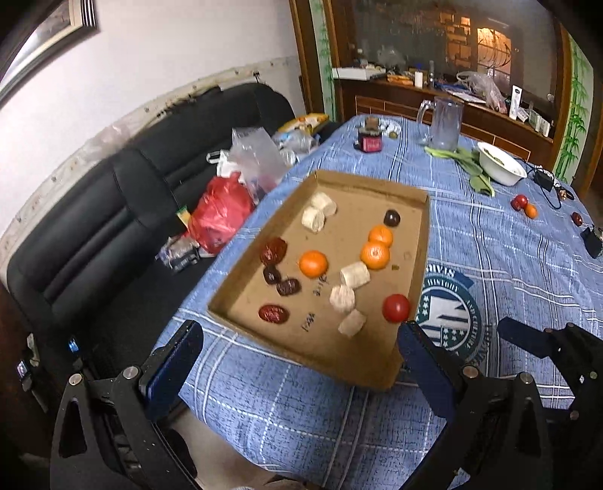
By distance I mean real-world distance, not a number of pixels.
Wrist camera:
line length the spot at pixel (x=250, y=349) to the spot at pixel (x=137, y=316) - 28.0 in.
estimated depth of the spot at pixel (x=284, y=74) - 49.8 in.
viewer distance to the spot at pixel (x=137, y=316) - 26.5 in.
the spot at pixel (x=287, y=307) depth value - 10.3 in.
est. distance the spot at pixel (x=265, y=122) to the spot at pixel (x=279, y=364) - 48.4 in.
